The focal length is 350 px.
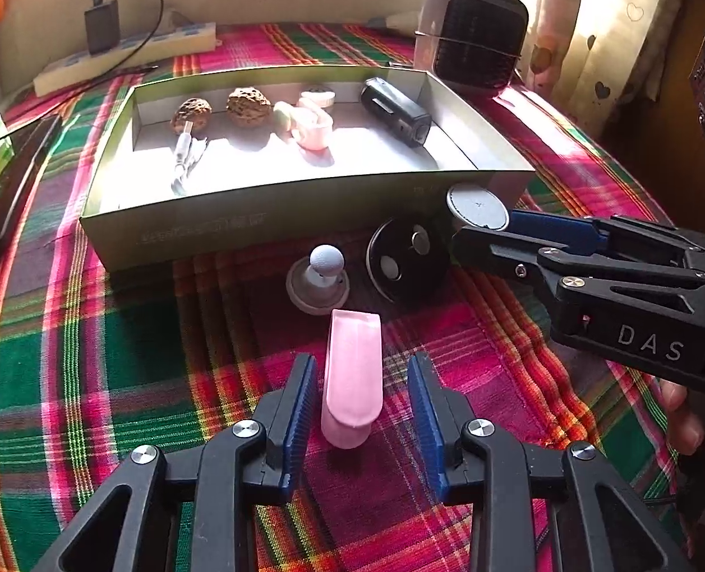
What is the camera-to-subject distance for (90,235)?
114 mm

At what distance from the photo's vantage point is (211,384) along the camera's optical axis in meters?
0.120

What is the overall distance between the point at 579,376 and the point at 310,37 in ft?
1.629

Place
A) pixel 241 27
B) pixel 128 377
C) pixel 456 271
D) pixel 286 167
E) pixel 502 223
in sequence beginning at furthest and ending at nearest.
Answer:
pixel 241 27 > pixel 286 167 > pixel 456 271 > pixel 502 223 > pixel 128 377

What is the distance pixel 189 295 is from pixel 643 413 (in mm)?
244

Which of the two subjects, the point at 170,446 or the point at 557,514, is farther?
the point at 170,446

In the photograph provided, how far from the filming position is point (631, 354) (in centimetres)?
7.0

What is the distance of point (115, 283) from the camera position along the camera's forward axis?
0.442 feet

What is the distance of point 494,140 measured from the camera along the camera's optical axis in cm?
20.6

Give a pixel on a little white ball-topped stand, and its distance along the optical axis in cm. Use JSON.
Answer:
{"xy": [318, 279], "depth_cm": 13.2}

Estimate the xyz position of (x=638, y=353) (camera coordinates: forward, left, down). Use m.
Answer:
(0.068, -0.076, 0.019)

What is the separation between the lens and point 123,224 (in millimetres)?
118

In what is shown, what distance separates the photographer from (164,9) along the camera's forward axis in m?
0.332

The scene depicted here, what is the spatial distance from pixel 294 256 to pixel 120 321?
0.285ft

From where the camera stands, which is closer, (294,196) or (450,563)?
(450,563)

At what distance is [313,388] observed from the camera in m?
0.108

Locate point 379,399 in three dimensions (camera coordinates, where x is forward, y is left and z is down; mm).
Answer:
(102, -8, 35)

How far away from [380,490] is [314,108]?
223 millimetres

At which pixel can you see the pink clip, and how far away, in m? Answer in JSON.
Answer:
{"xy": [352, 381], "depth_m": 0.105}
